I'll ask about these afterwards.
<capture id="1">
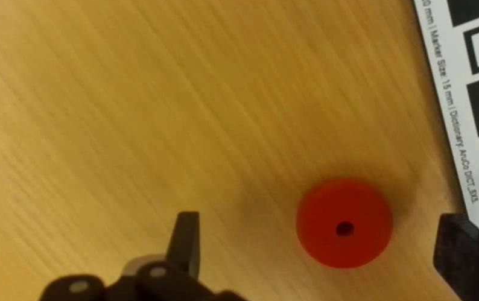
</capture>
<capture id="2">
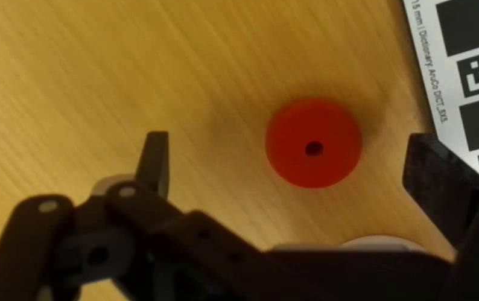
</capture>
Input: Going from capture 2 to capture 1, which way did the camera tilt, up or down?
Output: Up.
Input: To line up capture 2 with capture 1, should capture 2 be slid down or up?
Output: Down.
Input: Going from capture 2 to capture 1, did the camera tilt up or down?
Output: Up.
